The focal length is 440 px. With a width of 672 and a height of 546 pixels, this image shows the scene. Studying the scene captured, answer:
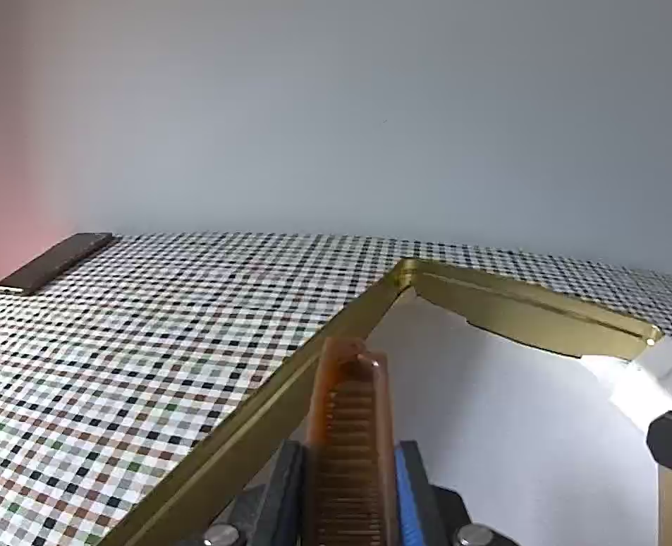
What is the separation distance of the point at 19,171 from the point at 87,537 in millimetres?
583

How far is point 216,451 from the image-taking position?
14.1 centimetres

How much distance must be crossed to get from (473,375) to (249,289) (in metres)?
0.20

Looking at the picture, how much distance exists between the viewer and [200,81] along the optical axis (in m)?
0.45

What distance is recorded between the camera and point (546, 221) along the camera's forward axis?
0.46 metres

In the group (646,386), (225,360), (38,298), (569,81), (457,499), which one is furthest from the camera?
(569,81)

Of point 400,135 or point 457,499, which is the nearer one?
point 457,499

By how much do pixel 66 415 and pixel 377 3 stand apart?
457mm

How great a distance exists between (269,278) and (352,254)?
9.9 centimetres

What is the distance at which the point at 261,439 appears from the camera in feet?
0.53

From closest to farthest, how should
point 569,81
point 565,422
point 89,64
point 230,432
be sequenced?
point 230,432
point 565,422
point 569,81
point 89,64

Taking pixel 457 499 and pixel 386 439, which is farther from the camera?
pixel 386 439

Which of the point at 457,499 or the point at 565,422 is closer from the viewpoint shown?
the point at 457,499

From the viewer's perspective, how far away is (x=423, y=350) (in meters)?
0.26

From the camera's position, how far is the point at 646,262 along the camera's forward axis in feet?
1.51

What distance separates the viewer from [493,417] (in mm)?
212

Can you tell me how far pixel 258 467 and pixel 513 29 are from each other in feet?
1.53

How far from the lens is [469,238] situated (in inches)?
19.01

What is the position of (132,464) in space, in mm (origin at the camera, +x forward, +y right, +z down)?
(181, -102, 91)

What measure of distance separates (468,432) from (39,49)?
662 millimetres

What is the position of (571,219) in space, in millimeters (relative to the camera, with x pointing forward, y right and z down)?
(457, 278, -73)

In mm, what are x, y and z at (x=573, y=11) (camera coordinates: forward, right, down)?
(361, 254, -305)

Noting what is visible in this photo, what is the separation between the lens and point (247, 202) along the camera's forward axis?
499mm
